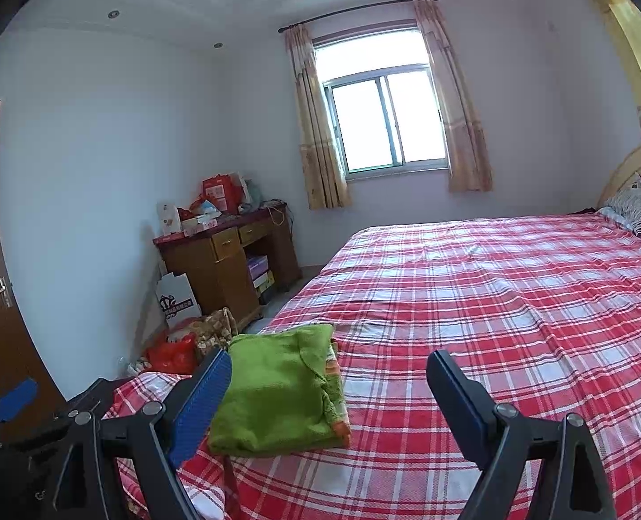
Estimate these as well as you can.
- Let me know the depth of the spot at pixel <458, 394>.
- In this image, the depth of the spot at pixel <458, 394> is roughly 3.3 in.
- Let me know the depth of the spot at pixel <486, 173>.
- In this image, the depth of the spot at pixel <486, 173> is roughly 73.0 in.
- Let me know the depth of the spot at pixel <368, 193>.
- In this image, the depth of the spot at pixel <368, 193> is roughly 91.8 in.
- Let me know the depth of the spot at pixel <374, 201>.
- In this image, the depth of the spot at pixel <374, 201> is roughly 91.8 in.
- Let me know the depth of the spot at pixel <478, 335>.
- In this image, the depth of the spot at pixel <478, 335> is roughly 17.7 in.
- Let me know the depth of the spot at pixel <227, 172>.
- In this image, the depth of the spot at pixel <227, 172> is roughly 101.6 in.
